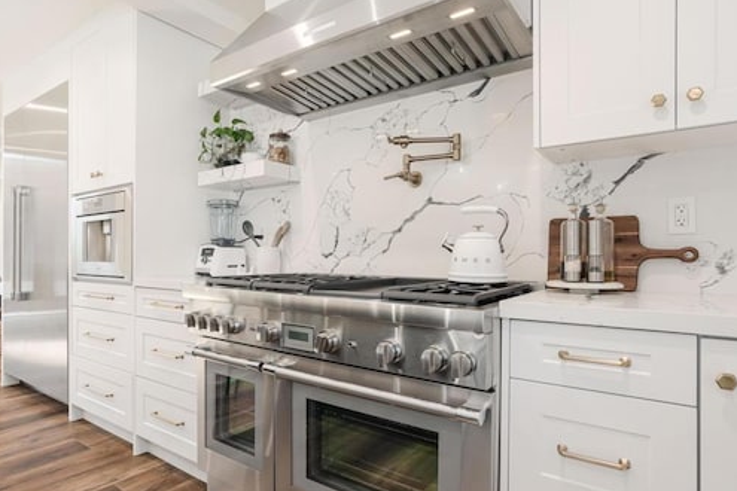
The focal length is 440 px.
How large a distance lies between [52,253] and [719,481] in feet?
11.7

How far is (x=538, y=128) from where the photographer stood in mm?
1417

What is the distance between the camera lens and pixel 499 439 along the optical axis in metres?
1.20

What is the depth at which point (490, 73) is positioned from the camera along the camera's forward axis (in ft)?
5.98

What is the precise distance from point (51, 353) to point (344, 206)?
2.35 meters

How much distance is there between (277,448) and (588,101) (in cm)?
155

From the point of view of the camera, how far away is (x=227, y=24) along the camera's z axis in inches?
99.6

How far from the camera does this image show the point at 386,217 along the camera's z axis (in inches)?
84.0

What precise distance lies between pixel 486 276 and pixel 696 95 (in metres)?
0.75

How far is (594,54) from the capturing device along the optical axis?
1322 mm

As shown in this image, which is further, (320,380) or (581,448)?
(320,380)

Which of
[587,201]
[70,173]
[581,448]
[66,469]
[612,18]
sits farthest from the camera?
[70,173]

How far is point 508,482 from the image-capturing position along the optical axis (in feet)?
3.88

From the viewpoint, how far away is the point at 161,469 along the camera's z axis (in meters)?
2.11

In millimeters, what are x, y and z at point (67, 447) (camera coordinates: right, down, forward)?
(-1650, 1106, 2313)

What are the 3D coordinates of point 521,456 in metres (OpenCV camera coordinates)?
(0.41, 0.56, 1.17)

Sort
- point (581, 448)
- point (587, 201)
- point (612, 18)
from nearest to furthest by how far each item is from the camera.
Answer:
point (581, 448) < point (612, 18) < point (587, 201)

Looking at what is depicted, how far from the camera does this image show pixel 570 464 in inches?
43.6

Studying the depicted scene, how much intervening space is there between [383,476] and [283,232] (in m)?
1.46

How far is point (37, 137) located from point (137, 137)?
138 cm

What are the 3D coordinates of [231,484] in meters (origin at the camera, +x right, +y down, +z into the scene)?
(-0.56, 0.97, 1.73)

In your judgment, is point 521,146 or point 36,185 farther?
point 36,185

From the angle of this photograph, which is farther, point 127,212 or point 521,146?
point 127,212
